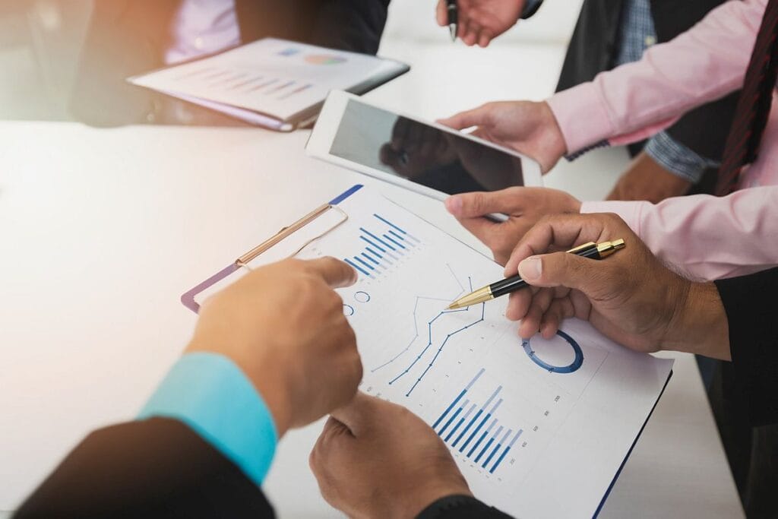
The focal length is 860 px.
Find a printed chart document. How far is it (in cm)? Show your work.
Pixel: (272, 80)
Edges: (132, 83), (408, 68)
Span in pixels = sqrt((408 - 132)**2 + (83 - 68)**2) = 276 px
True span ~ 29.2 cm
Distance = focal length * true span / span in pixels = 860 * 29.2 / 276 = 91.0 cm
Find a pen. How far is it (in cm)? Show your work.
Pixel: (521, 283)
Edges: (448, 308), (622, 239)
Span in pixels = sqrt((622 - 448)**2 + (308 - 239)**2) = 187 px
True span ~ 14.4 cm
Distance = focal length * true span / span in pixels = 860 * 14.4 / 187 = 66.2 cm
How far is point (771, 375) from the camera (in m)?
0.647
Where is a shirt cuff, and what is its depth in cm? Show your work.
Pixel: (219, 409)
Edges: (170, 370), (271, 456)
Span in pixels = sqrt((271 - 170)**2 + (456 - 370)**2) = 133 px
True span ~ 7.2 cm
Distance = focal length * true span / span in pixels = 860 * 7.2 / 133 = 46.6 cm
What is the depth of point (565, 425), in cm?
60.3
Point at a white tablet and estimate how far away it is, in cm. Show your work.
Pixel: (413, 150)
Edges: (315, 126), (542, 185)
Span in pixels = sqrt((542 - 315)**2 + (185 - 126)**2) = 235 px
True span ~ 21.9 cm
Distance = focal length * true span / span in pixels = 860 * 21.9 / 235 = 80.1 cm
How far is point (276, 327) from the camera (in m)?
0.500
